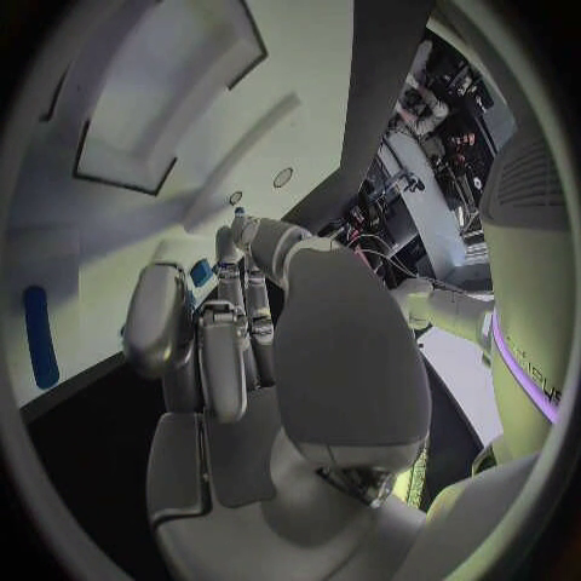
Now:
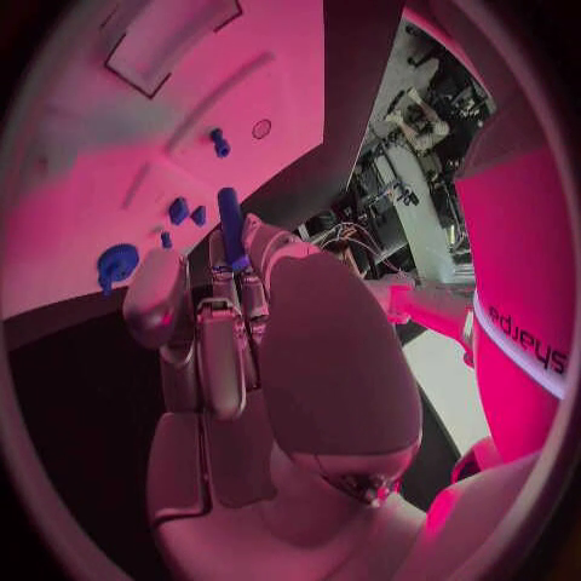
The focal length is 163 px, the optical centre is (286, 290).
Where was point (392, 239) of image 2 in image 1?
[402, 230]
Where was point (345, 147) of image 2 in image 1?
[359, 164]
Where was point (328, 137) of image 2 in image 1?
[344, 161]
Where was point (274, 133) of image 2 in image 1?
[294, 178]
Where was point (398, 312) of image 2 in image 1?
[417, 319]
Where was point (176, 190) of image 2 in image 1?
[196, 255]
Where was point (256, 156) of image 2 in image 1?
[275, 201]
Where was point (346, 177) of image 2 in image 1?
[357, 185]
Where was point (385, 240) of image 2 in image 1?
[395, 233]
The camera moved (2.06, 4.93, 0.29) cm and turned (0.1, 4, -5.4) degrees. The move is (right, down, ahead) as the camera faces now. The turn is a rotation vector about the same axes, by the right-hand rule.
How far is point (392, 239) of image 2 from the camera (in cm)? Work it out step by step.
In image 1: (402, 230)
Lens distortion: too large to triangulate
Depth ≈ 117.2 cm
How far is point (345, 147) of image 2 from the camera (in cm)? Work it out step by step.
In image 1: (359, 164)
Lens distortion: too large to triangulate
Depth ≈ 26.4 cm
